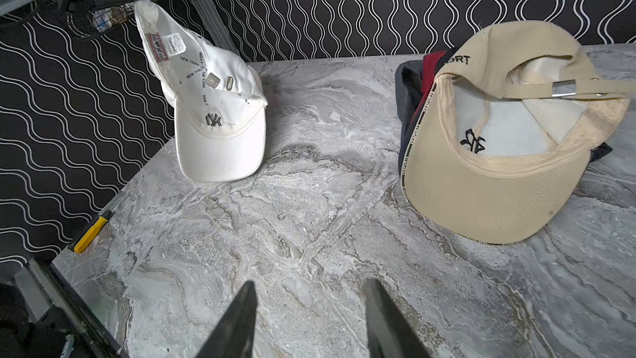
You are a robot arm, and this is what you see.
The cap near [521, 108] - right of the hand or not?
Yes.
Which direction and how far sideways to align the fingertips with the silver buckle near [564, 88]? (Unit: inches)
Right 11.6 in.
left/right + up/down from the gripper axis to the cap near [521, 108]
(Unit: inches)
Right 10.5 in, then down 1.1 in.
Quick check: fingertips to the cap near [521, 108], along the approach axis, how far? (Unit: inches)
About 10.5 in.
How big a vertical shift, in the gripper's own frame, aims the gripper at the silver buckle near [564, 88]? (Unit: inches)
Up 0.1 in.
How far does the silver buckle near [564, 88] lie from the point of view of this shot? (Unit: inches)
About 12.4 in.
